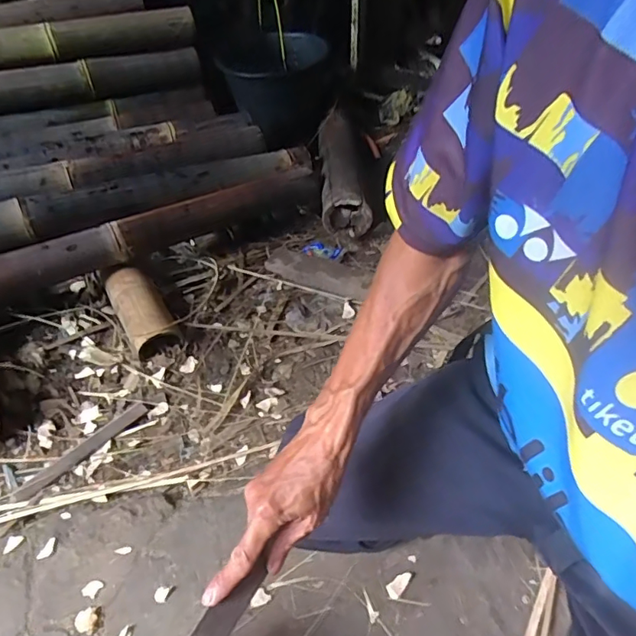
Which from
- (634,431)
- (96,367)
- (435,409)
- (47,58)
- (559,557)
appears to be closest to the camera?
(634,431)

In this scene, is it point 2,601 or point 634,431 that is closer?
point 634,431

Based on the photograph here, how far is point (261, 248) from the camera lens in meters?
1.031

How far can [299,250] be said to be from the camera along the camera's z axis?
1.013m

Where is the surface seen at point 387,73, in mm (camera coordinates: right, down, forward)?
(215, -749, 1557)

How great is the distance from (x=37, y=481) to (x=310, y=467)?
18.50 inches

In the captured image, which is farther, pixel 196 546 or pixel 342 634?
pixel 196 546

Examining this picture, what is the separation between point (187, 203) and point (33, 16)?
55.9 centimetres

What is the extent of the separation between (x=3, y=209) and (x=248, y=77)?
58.2cm

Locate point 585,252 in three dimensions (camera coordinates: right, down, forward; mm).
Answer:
(135, -33, 257)

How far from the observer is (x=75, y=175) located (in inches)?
37.02

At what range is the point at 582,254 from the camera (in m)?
0.259

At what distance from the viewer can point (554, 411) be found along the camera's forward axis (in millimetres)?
320

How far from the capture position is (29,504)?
65.2 cm

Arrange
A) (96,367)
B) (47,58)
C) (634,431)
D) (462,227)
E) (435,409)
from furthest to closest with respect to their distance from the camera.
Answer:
(47,58) → (96,367) → (435,409) → (462,227) → (634,431)

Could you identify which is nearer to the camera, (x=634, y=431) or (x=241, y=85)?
(x=634, y=431)

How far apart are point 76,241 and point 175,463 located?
40.7cm

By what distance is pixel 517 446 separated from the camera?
0.347m

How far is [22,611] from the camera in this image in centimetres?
55.2

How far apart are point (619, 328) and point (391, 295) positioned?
0.200 metres

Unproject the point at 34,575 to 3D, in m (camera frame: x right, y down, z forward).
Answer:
(-0.322, 0.291, 0.575)

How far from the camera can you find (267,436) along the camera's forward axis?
2.424ft

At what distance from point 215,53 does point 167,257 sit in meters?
0.561
